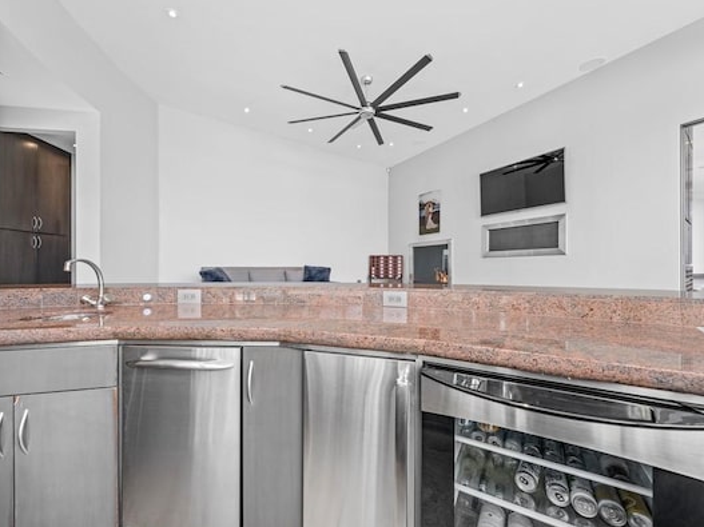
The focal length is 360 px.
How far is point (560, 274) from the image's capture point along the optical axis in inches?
156

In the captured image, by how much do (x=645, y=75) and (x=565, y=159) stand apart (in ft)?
2.94

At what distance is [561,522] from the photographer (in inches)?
31.4

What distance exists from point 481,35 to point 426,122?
1731 mm

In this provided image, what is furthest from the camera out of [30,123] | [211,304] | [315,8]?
[30,123]

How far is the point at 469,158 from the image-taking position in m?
5.17

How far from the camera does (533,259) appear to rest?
4.25 meters

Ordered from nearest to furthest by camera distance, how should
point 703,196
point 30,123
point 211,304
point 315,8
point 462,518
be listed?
point 462,518 → point 211,304 → point 315,8 → point 30,123 → point 703,196

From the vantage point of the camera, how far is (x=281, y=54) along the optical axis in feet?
11.3

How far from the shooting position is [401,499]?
914mm

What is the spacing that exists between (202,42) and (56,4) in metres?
1.09

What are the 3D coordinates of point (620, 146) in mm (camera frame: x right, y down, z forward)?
(2482, -1088, 3464)

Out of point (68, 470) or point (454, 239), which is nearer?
point (68, 470)

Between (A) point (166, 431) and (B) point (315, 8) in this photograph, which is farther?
(B) point (315, 8)

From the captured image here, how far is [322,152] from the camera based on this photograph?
247 inches

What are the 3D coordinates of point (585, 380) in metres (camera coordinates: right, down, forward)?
(0.46, 0.23, 0.72)

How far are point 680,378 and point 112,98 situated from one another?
16.0 feet

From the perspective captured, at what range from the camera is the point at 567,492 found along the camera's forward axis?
83cm

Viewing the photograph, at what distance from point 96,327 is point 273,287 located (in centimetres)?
74

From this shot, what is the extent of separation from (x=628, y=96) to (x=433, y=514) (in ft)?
13.3

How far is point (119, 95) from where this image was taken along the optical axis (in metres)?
3.98

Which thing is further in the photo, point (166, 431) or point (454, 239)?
point (454, 239)

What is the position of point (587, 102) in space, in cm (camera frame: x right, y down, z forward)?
(236, -162, 376)
